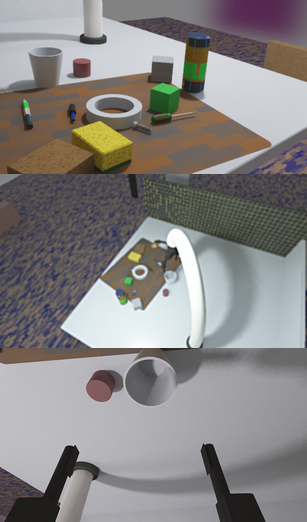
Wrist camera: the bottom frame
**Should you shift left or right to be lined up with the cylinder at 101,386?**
I'm going with left.

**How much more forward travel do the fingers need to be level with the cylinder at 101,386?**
16.0 centimeters more.

